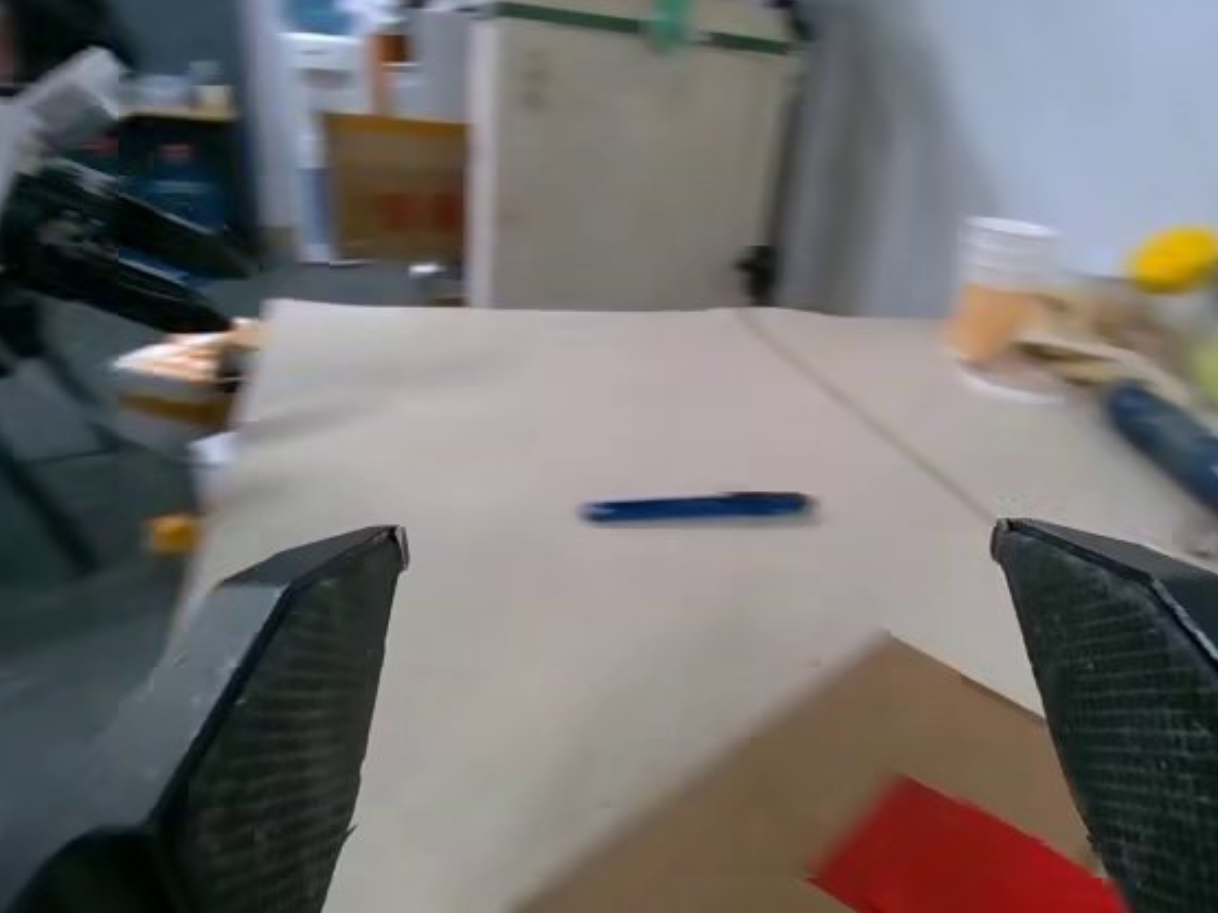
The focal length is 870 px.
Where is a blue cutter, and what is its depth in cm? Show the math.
Pixel: (694, 505)
Endpoints: (580, 513), (815, 503)
Span in pixels = sqrt((815 - 580)**2 + (513 - 503)**2) = 235 px
Actual span ~ 12.2 cm
Distance from the camera = focal length * actual span / span in pixels = 870 * 12.2 / 235 = 45.2 cm
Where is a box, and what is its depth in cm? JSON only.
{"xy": [747, 885], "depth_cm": 17.8}
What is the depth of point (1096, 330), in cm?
73.5
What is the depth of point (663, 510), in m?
0.427
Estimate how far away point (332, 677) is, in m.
0.080
